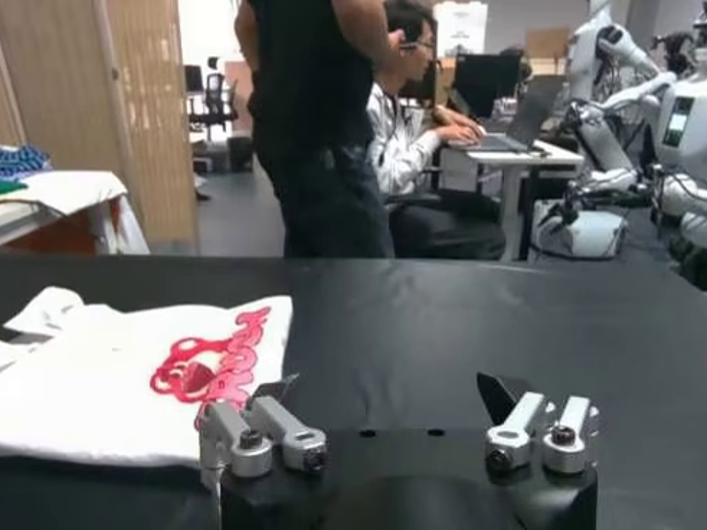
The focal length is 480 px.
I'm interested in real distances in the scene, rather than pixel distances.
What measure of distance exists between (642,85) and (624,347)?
2.29 metres

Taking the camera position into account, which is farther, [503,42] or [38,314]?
[503,42]

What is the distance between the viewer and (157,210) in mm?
2670

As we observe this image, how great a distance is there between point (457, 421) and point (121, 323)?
32.9 centimetres

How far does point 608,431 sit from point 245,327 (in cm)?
32.5

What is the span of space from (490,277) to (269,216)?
3.18 meters

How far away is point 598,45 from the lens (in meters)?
2.39

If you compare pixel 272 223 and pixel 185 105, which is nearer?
pixel 185 105

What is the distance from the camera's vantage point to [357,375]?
445mm

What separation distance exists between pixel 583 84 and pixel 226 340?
2.66 m

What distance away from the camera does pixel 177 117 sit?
2.57 m

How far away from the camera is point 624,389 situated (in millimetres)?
416

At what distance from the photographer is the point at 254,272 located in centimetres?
65.9

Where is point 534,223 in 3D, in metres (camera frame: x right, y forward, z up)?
(1.033, 2.663, 0.233)

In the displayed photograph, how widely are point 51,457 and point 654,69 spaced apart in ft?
9.26

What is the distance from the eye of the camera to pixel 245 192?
4338 millimetres

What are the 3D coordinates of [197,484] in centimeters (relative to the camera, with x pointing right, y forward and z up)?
(-10.9, 33.0, -15.3)

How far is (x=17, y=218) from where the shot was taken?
0.98m

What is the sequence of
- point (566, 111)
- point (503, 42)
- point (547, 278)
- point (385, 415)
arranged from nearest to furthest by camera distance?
point (385, 415) → point (547, 278) → point (566, 111) → point (503, 42)

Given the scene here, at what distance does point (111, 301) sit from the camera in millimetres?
590

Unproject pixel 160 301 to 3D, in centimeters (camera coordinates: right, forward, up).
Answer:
(-23.7, 58.7, -4.5)

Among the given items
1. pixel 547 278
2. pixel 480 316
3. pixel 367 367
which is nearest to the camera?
pixel 367 367

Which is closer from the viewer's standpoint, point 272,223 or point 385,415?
point 385,415
